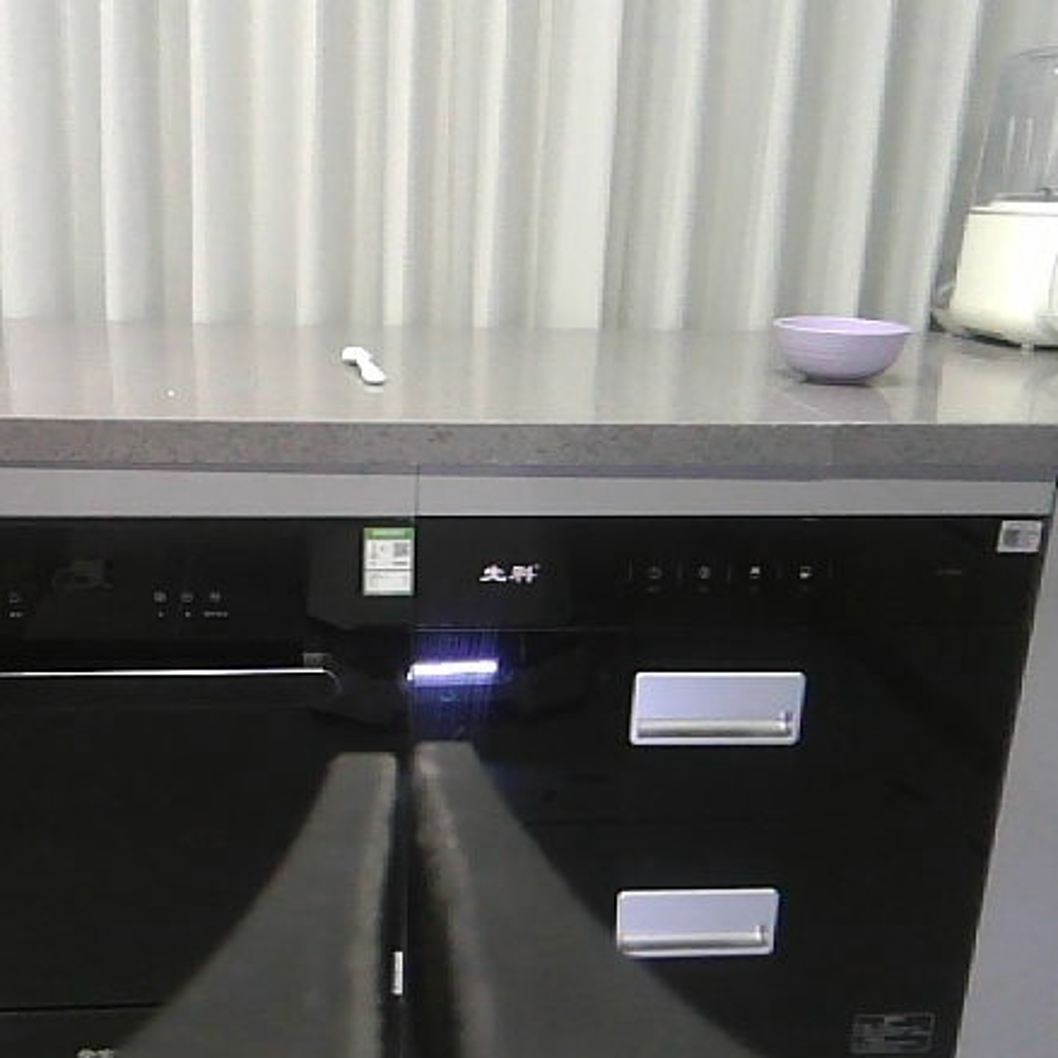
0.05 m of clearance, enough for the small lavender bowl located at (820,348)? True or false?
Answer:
false
